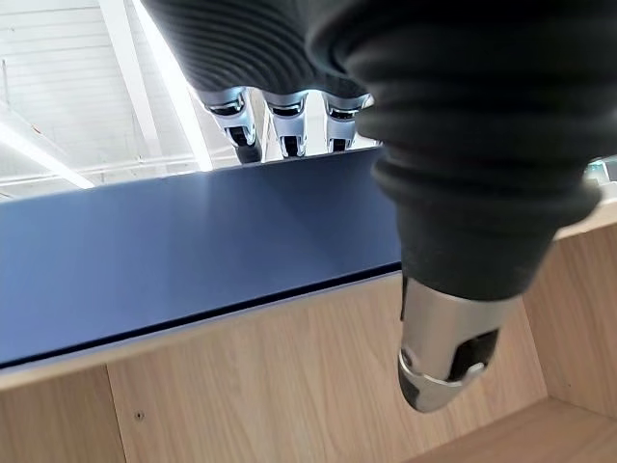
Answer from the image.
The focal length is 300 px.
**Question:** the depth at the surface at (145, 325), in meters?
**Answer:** 0.100 m

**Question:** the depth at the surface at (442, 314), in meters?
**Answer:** 0.070 m

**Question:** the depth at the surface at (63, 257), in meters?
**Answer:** 0.098 m

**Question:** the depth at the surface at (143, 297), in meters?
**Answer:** 0.100 m

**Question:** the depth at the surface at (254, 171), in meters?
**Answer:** 0.113 m

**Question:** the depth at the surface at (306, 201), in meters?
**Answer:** 0.112 m

